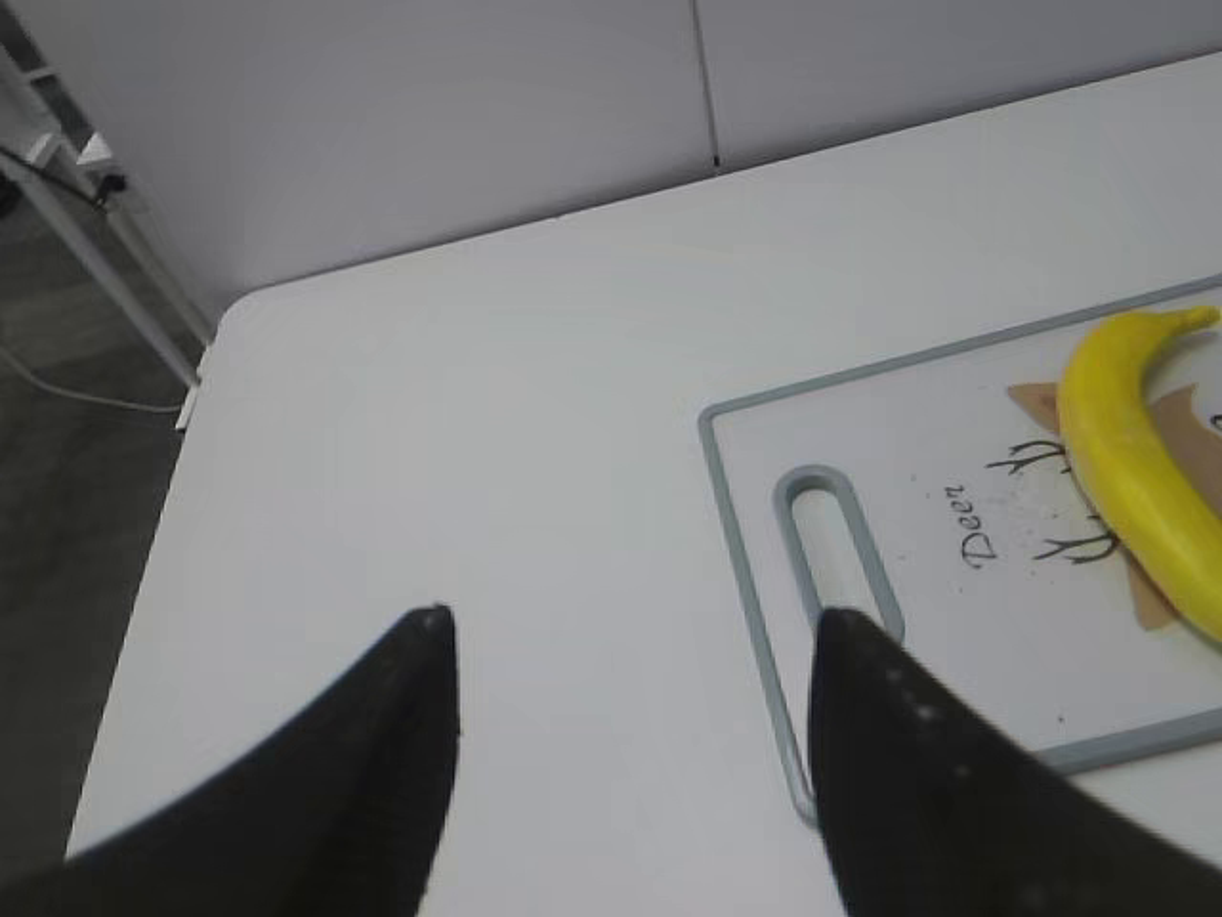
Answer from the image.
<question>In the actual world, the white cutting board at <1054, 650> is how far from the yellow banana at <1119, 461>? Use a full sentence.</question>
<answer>The direct distance between the white cutting board at <1054, 650> and the yellow banana at <1119, 461> works out to 8.6 cm.</answer>
